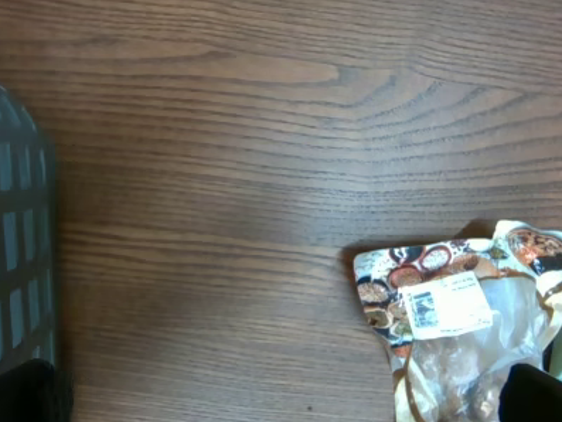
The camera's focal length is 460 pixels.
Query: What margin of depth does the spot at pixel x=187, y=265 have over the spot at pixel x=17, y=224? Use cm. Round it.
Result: 8
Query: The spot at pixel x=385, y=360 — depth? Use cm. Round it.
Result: 33
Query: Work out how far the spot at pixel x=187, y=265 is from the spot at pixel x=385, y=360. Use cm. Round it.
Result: 16
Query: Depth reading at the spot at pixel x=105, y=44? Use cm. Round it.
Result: 30
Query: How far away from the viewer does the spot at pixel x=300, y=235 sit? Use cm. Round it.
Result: 32
